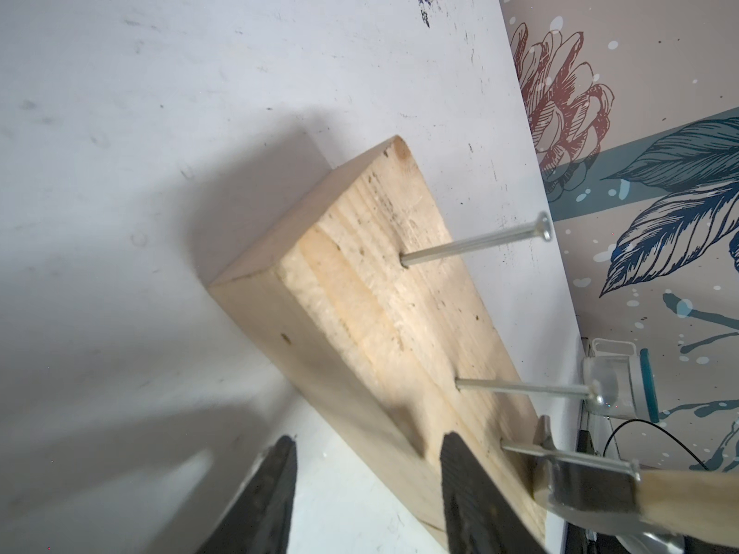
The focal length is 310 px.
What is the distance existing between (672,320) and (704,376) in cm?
9.8

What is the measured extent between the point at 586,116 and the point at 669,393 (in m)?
0.46

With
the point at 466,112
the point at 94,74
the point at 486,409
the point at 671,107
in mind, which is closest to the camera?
the point at 94,74

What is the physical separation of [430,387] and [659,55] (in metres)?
0.56

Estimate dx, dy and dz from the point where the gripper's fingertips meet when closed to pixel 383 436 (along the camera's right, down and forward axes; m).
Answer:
(0.005, 0.000, 0.007)

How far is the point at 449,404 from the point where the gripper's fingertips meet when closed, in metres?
0.04

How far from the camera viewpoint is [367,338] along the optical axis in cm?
8.9

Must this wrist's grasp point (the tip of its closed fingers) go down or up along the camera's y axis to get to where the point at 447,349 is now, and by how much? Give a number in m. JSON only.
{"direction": "up", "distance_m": 0.023}

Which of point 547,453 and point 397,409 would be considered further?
point 547,453

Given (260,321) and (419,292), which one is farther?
(419,292)

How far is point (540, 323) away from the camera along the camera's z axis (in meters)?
0.36

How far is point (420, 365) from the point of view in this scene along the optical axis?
105mm

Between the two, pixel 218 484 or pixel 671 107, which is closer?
pixel 218 484

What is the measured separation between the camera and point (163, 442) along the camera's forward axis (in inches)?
3.28

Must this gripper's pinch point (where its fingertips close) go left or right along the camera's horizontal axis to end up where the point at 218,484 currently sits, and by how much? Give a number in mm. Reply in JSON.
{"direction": "left", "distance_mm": 44}

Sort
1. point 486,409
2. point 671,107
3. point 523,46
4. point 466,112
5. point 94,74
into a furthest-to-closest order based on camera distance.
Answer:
point 523,46
point 671,107
point 466,112
point 486,409
point 94,74

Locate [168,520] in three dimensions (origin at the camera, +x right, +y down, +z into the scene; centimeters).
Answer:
(-5.2, 5.9, 8.2)

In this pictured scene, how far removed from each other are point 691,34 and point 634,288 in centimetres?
33.2

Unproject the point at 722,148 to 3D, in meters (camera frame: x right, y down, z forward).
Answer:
(0.457, -0.156, 0.402)

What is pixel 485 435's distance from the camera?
0.13 meters

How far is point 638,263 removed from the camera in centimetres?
50.2

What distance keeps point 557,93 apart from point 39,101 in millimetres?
613

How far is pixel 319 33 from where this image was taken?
14.9 cm

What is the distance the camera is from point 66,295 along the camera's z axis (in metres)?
0.07

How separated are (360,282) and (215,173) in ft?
0.20

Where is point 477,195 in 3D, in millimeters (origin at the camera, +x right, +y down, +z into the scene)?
(96, -67, 276)

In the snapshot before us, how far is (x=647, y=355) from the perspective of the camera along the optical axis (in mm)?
472
